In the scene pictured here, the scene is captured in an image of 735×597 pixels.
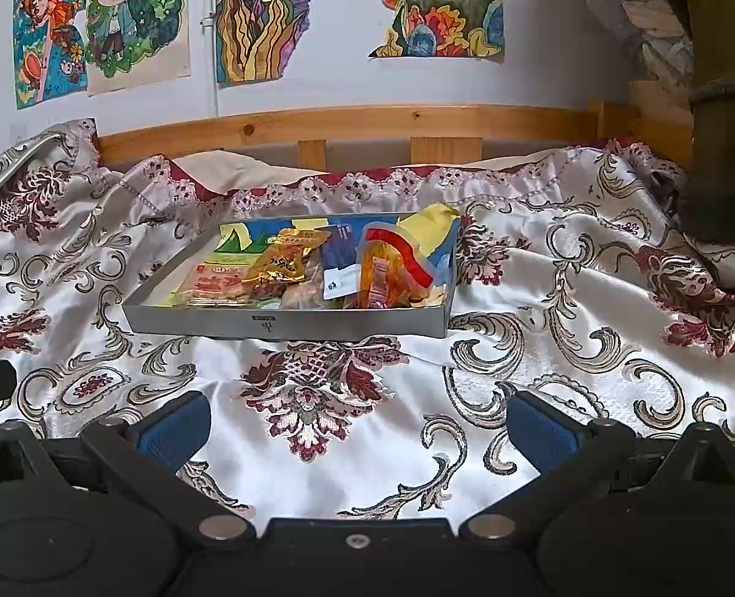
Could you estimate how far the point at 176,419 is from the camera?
0.10m

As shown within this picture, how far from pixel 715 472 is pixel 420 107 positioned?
72.0 cm

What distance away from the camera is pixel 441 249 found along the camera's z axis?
0.54 m

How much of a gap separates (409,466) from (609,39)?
80.7cm

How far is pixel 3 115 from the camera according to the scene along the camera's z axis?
2.632ft

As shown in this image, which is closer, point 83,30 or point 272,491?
point 272,491

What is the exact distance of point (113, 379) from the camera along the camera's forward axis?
35.1 cm

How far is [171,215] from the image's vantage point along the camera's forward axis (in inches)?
26.23

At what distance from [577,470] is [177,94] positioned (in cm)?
91.8

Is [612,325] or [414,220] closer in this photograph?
[612,325]

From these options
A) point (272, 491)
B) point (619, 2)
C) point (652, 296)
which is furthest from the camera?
point (619, 2)

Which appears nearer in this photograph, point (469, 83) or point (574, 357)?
point (574, 357)

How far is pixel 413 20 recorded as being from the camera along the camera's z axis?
0.69 metres

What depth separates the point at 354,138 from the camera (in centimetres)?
72.9

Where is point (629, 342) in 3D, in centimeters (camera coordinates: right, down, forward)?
(21.7, 3.8, 33.5)

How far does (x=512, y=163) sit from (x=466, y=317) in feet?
1.21

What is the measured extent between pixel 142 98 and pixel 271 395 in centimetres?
76.2

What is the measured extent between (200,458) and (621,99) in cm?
86.0

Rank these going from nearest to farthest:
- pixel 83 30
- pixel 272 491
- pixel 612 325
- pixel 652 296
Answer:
pixel 272 491, pixel 652 296, pixel 612 325, pixel 83 30

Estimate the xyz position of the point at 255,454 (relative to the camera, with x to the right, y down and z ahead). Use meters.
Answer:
(-0.074, 0.104, 0.285)

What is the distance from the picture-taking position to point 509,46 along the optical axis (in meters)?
0.69

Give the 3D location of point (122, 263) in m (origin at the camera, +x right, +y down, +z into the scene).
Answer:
(-0.335, -0.046, 0.563)

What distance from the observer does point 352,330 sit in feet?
1.33
